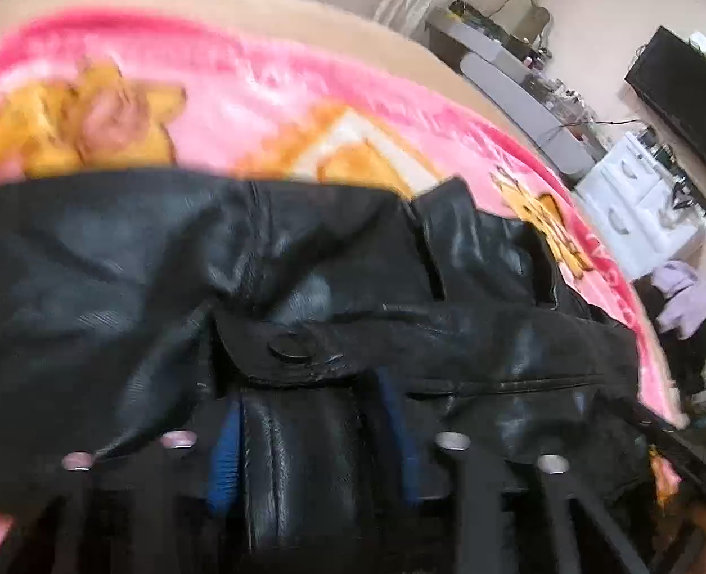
Is the surface at (197, 372) more remote from the camera than the surface at (86, 178)? Reply YES or NO.
NO.
How far away from the viewer does the surface at (450, 259) sit? Roughly is fine. Don't use digits.
Twenty-three centimetres.
What distance separates the surface at (472, 125) from the camera? Roughly is fine. Don't use digits.
Fifty-seven centimetres.
Along the viewing direction, how far away is the surface at (259, 483)? Roughly is fine. Don't use digits.
Eight centimetres.
Can you tell if the surface at (262, 261) is closer to the camera than the surface at (502, 116)? Reply YES or NO.
YES.
Not the pixel distance, the real one: how far is the surface at (450, 259) from the surface at (259, 483)? Roughly is fine. Don't use digits.
Nineteen centimetres.
How far off is the surface at (86, 178) from the surface at (262, 261)? Roughly is fine. Don't use digits.
Eleven centimetres.
